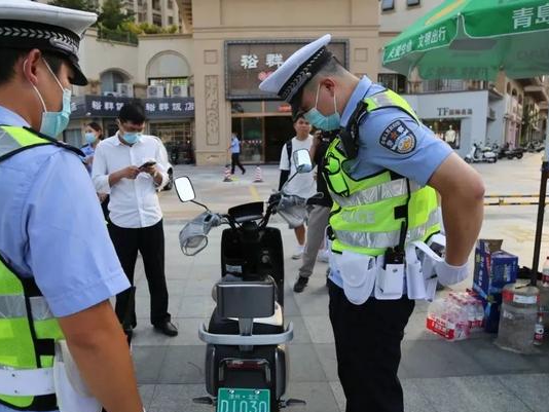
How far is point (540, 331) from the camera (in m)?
3.430
